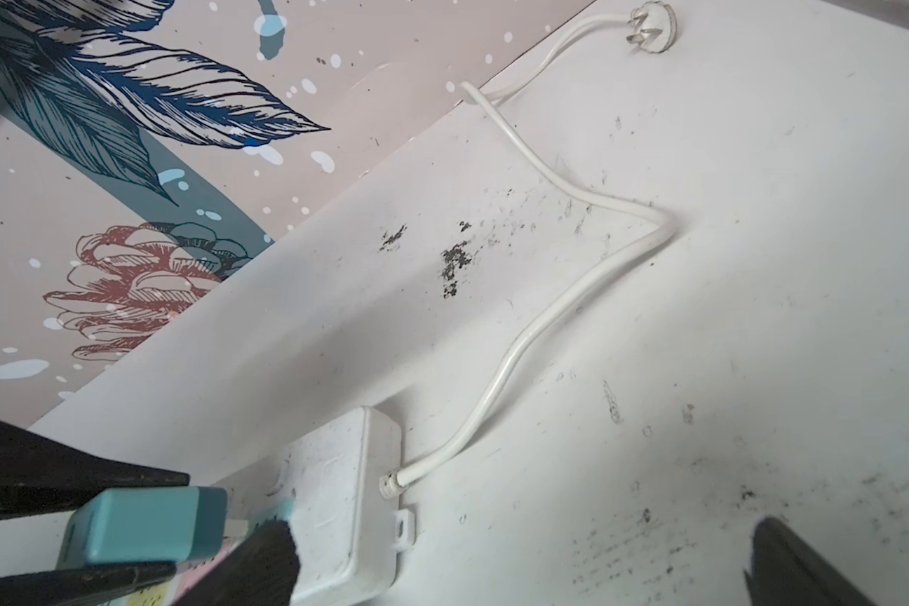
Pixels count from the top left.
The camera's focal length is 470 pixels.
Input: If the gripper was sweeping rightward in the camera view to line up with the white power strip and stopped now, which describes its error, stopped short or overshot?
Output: overshot
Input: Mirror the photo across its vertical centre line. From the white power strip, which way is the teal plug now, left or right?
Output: right
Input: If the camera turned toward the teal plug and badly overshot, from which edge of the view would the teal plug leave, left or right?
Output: right
